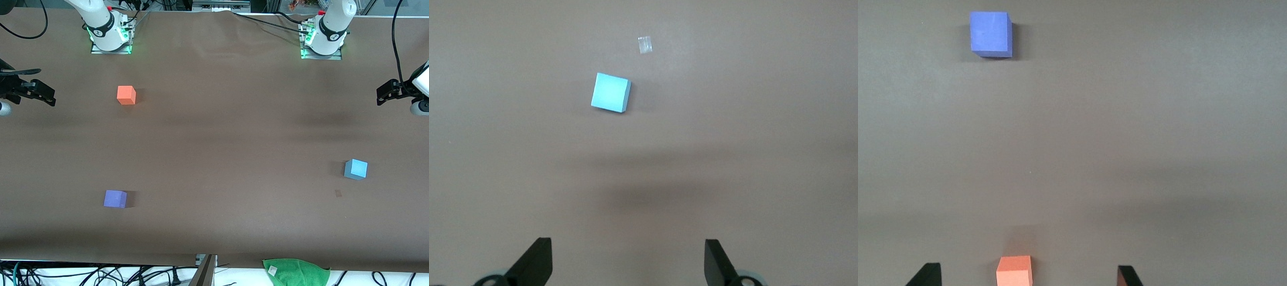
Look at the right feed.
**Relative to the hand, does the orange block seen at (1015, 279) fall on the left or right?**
left

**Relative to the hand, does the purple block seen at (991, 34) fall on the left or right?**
left

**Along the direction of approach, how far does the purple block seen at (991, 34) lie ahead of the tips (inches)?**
13.3

